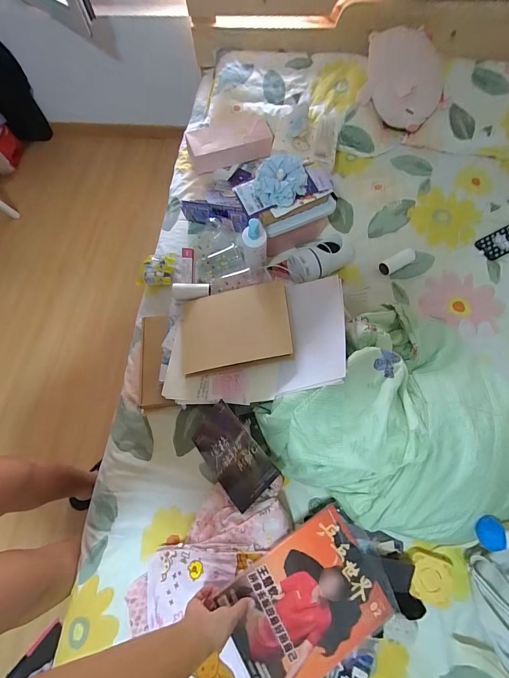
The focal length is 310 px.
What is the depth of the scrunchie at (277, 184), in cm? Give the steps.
Edge pixels: (280, 153), (280, 208)
Actual span ≈ 14.5 cm
Span in the image = 208 - 153 = 55 px
Depth = focal length × actual span / span in the image = 310 × 14.5 / 55 = 81.7 cm
